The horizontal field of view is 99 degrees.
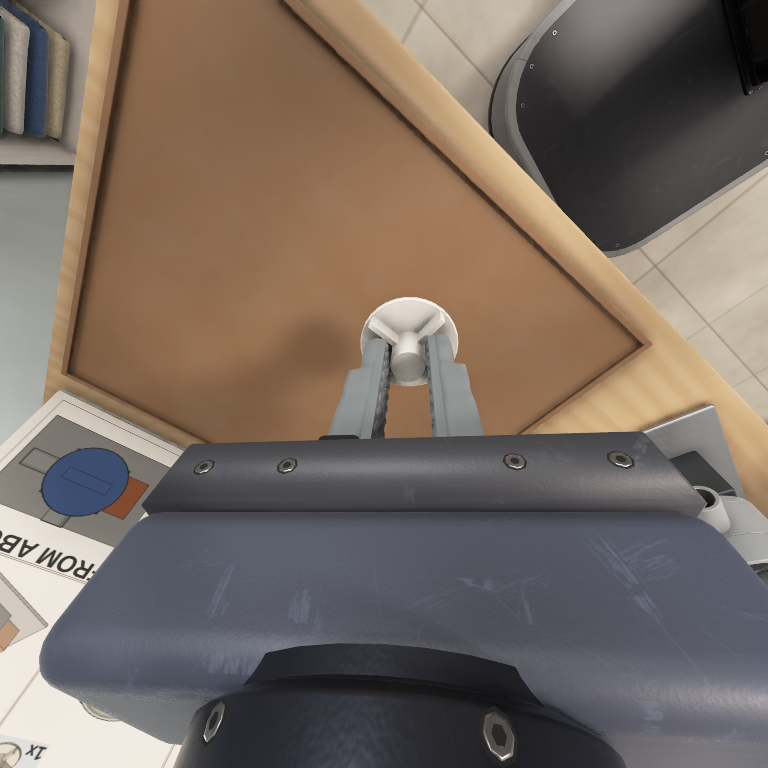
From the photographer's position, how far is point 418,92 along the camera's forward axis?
18.8 cm

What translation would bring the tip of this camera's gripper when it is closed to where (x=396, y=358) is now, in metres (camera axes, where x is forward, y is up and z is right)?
(-0.011, -0.003, -0.006)

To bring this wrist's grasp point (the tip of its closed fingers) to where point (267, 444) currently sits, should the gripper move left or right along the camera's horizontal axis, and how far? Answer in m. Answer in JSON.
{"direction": "left", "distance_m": 0.042}

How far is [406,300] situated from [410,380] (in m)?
0.04

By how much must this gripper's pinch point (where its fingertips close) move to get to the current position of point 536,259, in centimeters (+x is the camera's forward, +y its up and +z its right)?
(6.3, 7.2, 9.4)

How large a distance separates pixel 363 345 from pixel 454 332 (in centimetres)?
4.8

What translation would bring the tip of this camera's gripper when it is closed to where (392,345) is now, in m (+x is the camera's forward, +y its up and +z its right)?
(-0.001, 0.004, -0.008)

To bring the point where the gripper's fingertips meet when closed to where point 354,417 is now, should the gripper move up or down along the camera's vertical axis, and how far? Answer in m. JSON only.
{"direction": "down", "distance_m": 0.026}

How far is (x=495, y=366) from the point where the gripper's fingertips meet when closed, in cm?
13.9

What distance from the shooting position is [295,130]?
19.6 cm

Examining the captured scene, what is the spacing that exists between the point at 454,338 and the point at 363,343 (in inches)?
1.89

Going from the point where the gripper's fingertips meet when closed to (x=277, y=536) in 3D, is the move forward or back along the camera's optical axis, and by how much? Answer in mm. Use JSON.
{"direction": "back", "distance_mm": 104}

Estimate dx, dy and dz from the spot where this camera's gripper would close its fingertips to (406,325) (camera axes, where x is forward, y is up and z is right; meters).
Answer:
(0.003, 0.015, -0.001)

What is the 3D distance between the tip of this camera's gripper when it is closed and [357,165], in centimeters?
13.3

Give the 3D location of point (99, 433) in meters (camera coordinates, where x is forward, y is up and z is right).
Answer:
(0.338, -0.052, -0.297)

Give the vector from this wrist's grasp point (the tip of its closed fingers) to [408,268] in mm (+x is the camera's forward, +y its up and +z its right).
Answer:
(73, 69, 6)

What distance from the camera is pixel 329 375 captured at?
29.3 centimetres

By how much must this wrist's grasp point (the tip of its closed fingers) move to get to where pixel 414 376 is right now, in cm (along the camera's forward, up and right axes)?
(-0.6, -1.1, 0.3)

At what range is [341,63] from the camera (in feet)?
0.58

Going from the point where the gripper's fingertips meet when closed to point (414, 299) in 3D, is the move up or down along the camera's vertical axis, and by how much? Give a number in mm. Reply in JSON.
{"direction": "up", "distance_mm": 26}
